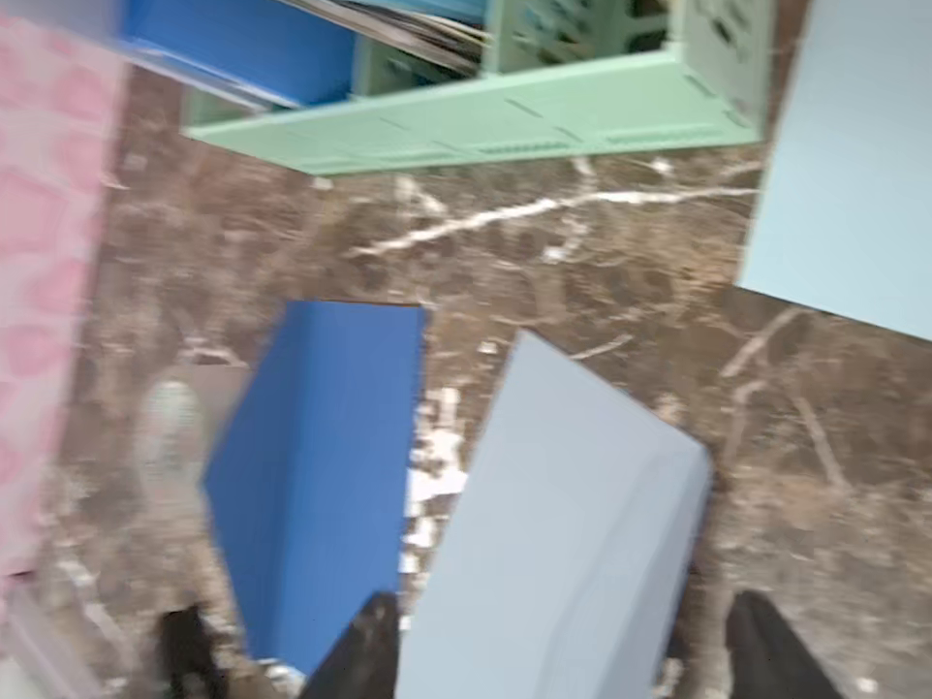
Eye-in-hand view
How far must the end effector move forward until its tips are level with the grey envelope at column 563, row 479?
~7.1 in
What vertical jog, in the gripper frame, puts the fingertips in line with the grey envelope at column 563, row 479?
down: 5.7 in
